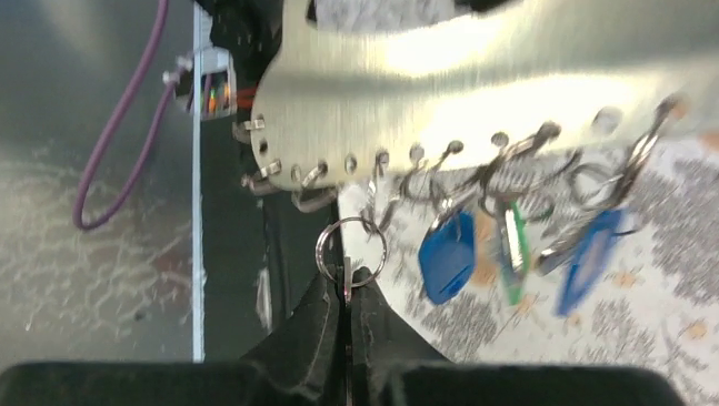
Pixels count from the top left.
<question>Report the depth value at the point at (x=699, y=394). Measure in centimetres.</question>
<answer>It's 35.9 centimetres away.</answer>
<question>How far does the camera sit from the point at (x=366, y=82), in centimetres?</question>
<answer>The point at (x=366, y=82) sits about 12.2 centimetres away.</answer>
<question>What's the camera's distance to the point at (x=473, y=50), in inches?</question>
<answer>Depth: 4.1 inches.</answer>
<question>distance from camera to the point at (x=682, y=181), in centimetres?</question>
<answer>The point at (x=682, y=181) sits about 42.6 centimetres away.</answer>
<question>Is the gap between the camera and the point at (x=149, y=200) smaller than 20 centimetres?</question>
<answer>No.</answer>
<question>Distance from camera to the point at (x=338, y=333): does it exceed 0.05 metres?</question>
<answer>Yes.</answer>
